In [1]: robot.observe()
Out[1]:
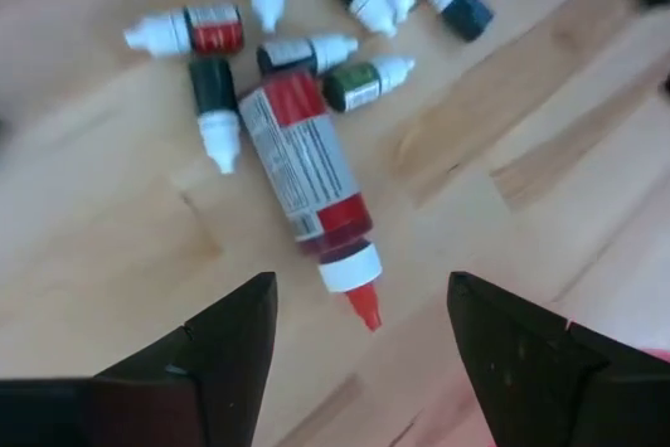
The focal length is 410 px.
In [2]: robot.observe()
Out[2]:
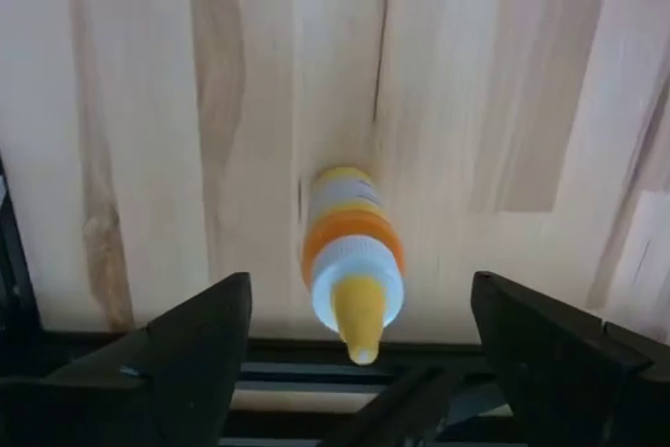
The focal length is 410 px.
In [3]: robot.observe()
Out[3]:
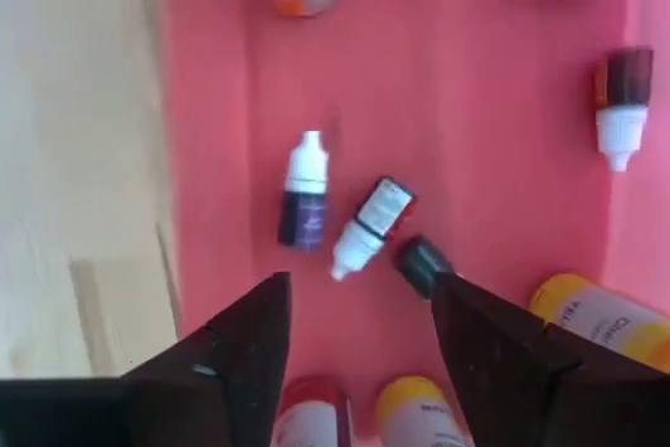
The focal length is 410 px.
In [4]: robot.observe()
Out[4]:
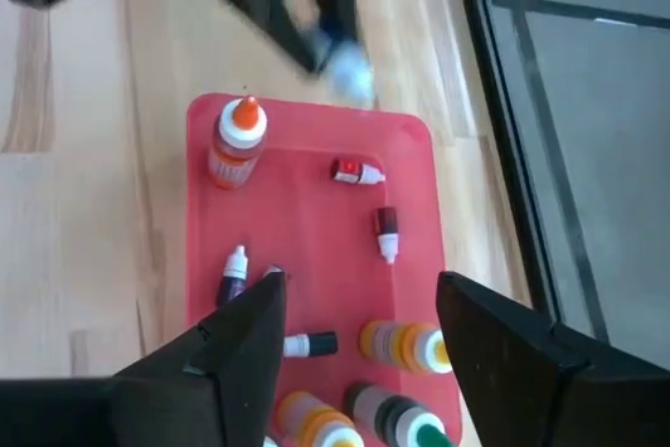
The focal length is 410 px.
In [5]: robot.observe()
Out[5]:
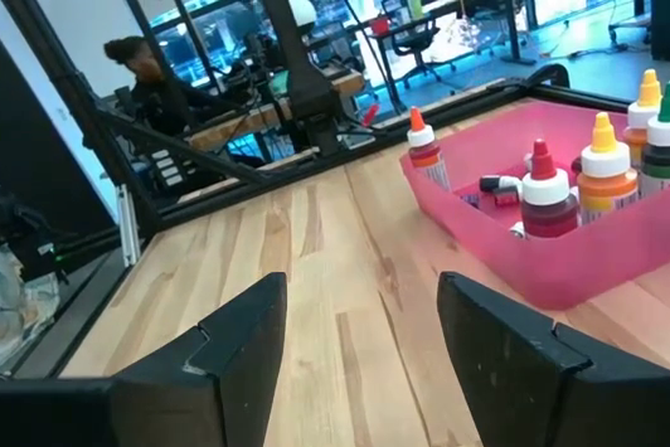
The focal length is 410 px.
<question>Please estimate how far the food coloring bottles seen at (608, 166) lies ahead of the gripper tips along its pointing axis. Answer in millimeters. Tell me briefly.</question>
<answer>About 173 mm, forward only.</answer>
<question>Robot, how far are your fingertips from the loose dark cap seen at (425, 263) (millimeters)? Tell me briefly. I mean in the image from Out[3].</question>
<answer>78 mm away.</answer>
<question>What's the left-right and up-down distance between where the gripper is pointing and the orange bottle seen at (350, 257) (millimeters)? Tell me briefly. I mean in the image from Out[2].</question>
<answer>Slide 5 mm to the left and 4 mm up.</answer>
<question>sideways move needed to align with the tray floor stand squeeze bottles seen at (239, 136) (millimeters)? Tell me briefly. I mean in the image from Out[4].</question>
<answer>67 mm to the left.</answer>
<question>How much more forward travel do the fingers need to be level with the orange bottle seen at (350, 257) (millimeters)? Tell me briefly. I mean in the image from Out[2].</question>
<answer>Roughly 17 mm ahead of the tips.</answer>
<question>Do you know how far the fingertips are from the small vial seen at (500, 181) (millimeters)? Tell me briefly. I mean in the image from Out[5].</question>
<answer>Estimated at 366 mm.</answer>
